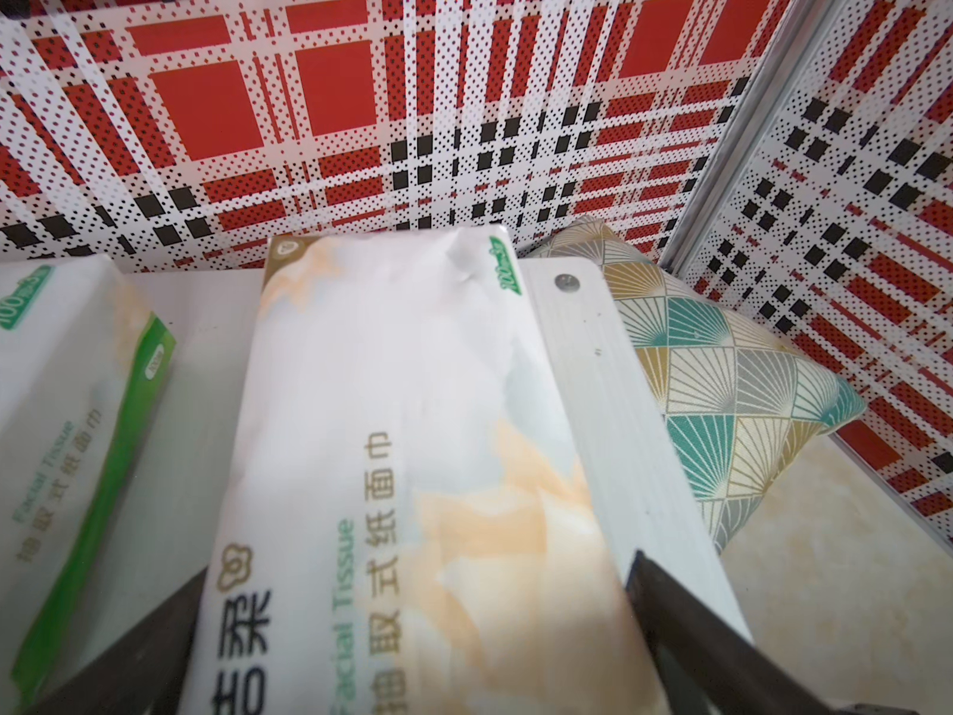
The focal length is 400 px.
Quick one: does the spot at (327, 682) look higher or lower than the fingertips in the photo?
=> Lower.
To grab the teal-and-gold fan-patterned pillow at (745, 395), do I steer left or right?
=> Right.
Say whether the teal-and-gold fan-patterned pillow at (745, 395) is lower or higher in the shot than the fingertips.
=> Higher.
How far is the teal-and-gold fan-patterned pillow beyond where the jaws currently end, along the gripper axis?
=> About 26.4 cm.
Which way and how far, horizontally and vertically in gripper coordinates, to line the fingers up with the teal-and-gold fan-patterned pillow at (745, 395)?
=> 30.7 cm right and 12.1 cm down.
